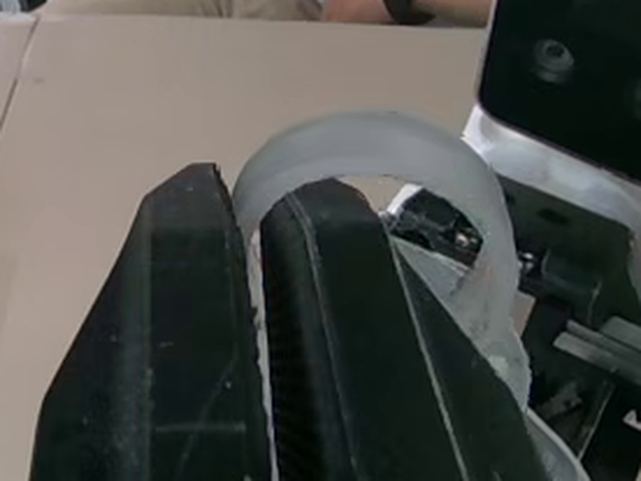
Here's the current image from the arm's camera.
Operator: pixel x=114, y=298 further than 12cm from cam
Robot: No
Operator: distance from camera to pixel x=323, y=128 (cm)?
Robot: 11.3cm
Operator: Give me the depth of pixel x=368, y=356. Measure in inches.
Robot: 2.7in
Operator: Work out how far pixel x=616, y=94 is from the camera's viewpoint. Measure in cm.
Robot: 16.5cm
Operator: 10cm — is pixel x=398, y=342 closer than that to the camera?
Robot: Yes
